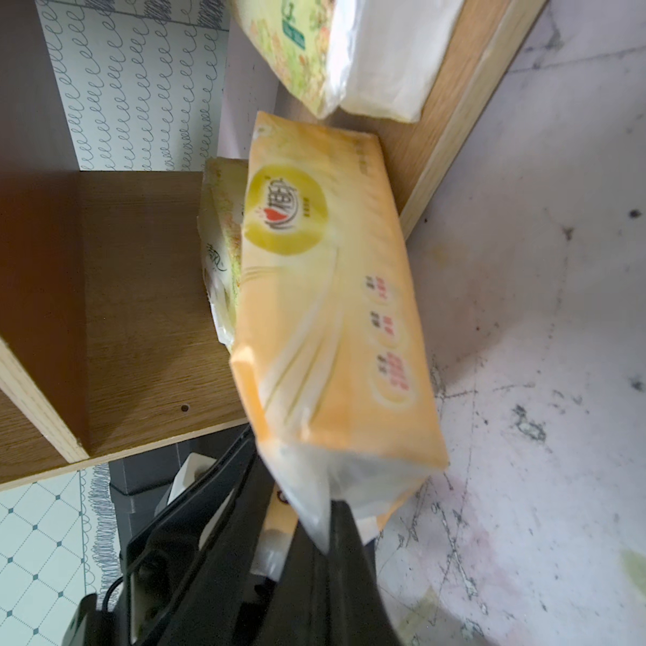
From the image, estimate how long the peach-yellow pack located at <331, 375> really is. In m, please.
0.133
